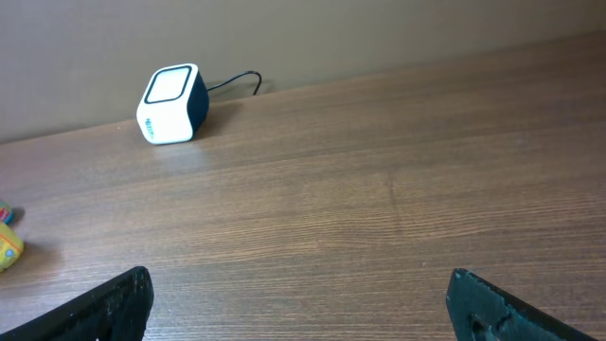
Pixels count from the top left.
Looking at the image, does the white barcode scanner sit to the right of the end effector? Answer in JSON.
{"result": false}

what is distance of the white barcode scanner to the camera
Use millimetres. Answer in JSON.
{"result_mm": 468}

